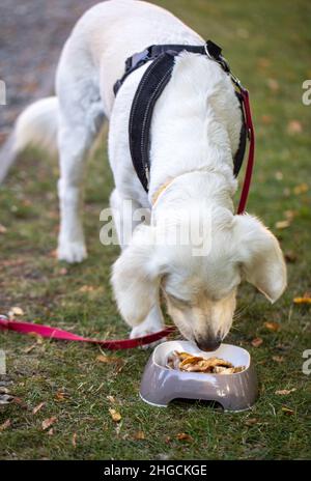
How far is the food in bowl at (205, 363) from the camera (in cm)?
314.1
